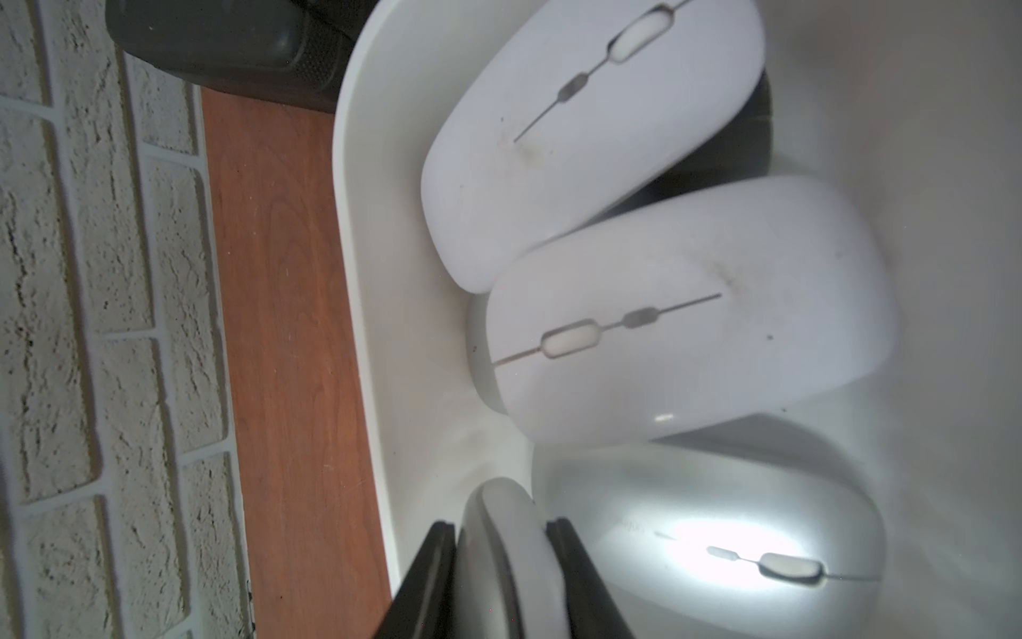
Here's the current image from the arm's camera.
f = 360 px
Q: Going by the picture, should the white mouse at 711,307 be shifted left or right to make it more off-centre?
A: right
B: left
A: A
Q: Would the silver-white mouse at 732,544 have to move rightward in the picture to reach its centre?
A: yes
B: no
A: B
